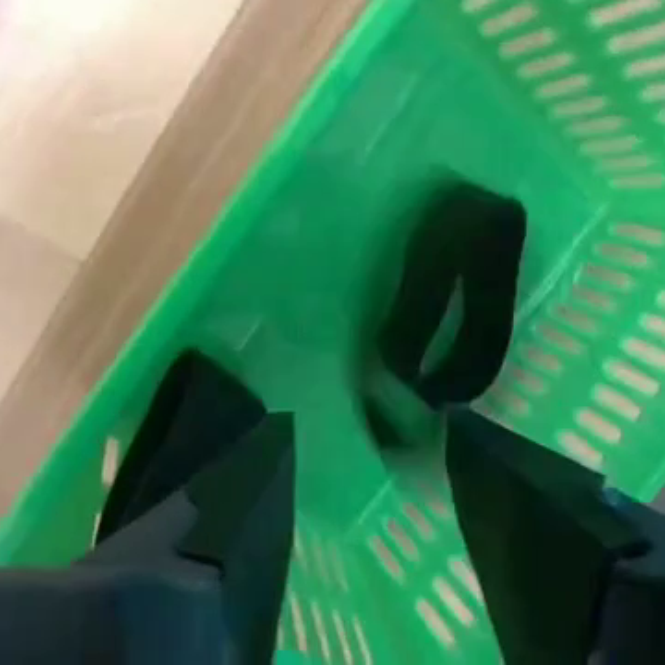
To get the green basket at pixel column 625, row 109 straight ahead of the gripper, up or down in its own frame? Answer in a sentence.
In the gripper's own frame, the vertical direction toward the green basket at pixel column 625, row 109 is up.
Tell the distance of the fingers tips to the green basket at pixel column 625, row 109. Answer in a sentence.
The distance separating the green basket from the fingertips is 10.3 centimetres.
